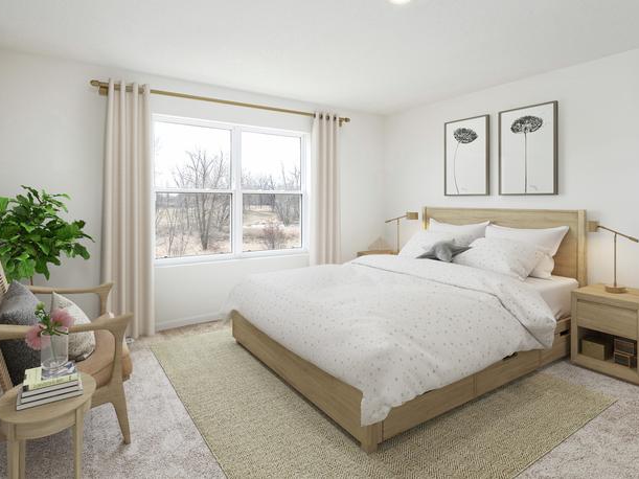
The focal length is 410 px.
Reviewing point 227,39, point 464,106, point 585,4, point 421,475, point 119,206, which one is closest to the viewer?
point 421,475

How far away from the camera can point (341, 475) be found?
1901mm

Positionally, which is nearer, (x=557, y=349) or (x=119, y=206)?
(x=557, y=349)

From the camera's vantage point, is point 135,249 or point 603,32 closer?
point 603,32

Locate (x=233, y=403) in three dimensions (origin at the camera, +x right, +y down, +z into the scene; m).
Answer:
(-0.55, 1.05, 2.61)

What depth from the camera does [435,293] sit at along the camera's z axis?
2.70 meters

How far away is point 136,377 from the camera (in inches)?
119

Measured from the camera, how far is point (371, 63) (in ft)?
11.7

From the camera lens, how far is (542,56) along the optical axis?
3.37 metres

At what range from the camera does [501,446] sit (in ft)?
6.91

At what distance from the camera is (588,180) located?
11.6 ft

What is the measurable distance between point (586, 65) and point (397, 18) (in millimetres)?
1934

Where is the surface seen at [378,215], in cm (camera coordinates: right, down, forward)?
(81, -33, 565)

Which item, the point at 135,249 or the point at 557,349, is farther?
the point at 135,249

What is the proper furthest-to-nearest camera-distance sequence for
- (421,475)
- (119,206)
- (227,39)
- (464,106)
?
(464,106) > (119,206) > (227,39) > (421,475)

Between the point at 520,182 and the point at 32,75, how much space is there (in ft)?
14.7

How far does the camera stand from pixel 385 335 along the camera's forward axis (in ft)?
6.82

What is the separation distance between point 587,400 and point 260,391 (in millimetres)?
2105

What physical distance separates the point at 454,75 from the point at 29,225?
377 centimetres

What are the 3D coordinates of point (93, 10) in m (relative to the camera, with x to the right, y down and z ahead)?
(-1.46, -1.48, 2.65)

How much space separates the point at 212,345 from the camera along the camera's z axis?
143 inches

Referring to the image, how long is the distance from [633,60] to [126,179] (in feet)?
14.4

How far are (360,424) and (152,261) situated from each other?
2.70 metres
